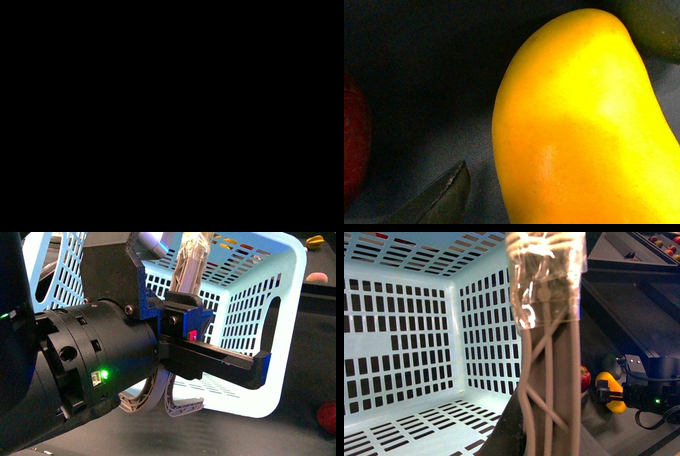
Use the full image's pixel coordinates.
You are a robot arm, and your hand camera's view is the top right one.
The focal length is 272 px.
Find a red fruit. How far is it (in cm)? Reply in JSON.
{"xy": [348, 137], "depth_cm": 8.6}
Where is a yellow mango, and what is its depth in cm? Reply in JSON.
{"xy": [593, 158], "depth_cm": 7.2}
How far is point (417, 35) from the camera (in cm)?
12.9
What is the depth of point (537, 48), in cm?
8.2
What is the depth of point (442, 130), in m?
0.125
